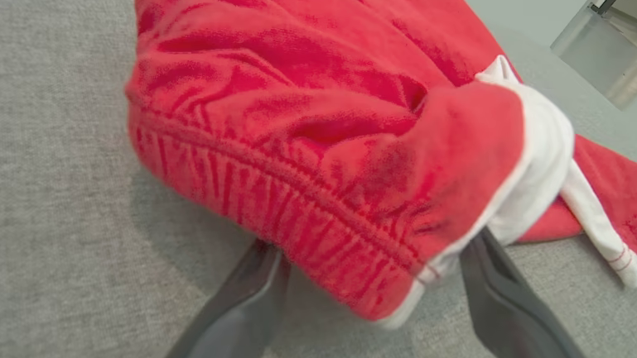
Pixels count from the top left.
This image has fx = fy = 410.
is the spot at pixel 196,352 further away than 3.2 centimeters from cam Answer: Yes
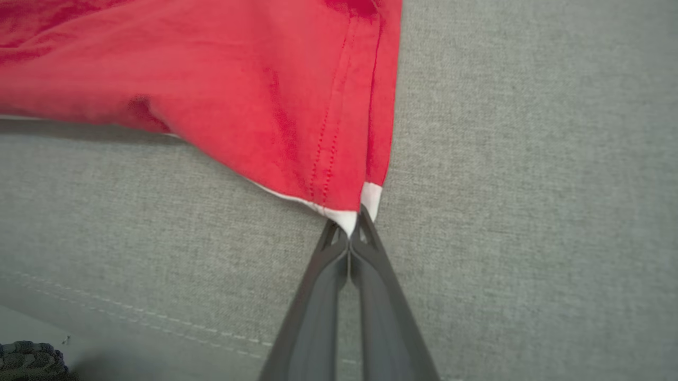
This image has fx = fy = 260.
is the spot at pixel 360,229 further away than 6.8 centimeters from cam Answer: Yes
